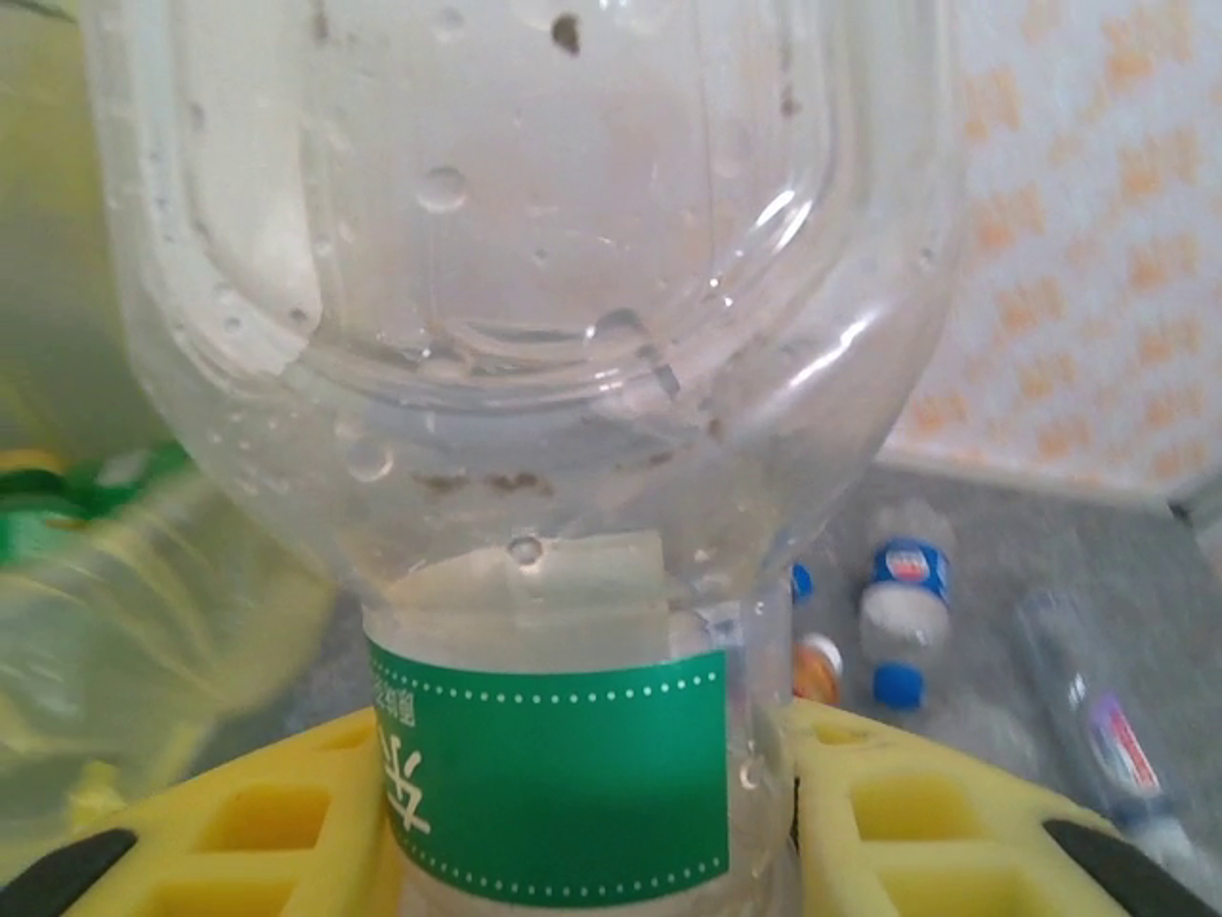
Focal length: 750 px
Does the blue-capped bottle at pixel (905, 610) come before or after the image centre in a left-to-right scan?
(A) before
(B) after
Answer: B
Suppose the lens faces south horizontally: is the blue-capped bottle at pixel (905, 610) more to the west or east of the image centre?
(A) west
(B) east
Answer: A
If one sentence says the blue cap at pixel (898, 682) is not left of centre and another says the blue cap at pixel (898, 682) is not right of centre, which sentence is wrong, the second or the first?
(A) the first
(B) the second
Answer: B
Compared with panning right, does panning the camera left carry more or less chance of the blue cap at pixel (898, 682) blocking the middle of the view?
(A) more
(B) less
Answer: B
